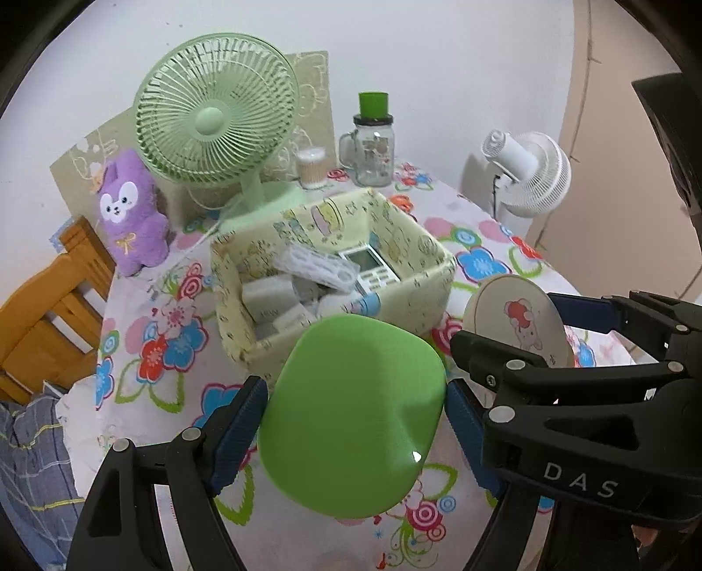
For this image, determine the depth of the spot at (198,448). That's 0.065 m.
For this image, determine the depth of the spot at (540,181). That's 0.560 m.
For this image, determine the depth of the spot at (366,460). That's 0.096 m.
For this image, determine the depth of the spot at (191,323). That's 0.309 m.
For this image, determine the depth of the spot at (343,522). That's 0.175 m.
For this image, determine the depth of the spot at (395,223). That's 0.273 m.
